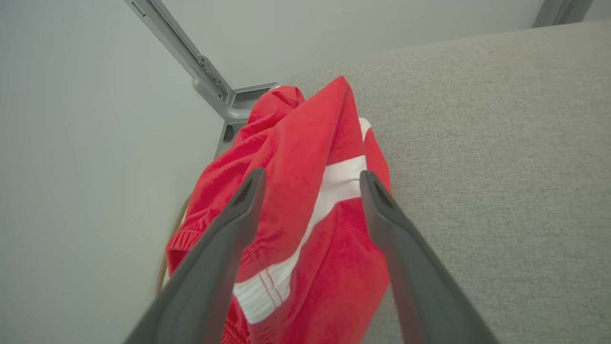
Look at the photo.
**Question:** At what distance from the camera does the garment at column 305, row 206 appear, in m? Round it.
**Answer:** 0.11

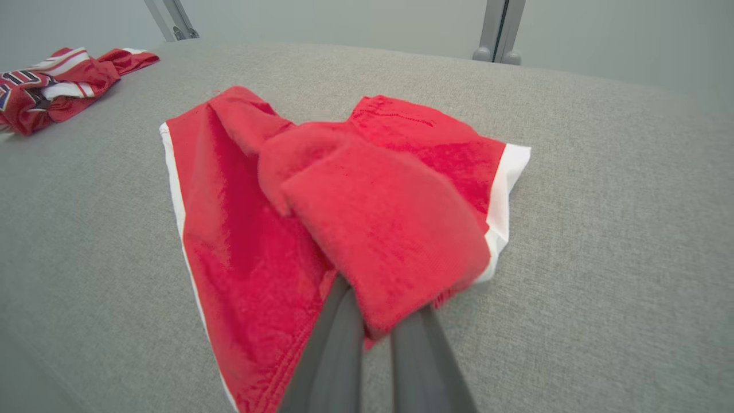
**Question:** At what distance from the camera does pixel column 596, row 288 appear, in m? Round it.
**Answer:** 0.16

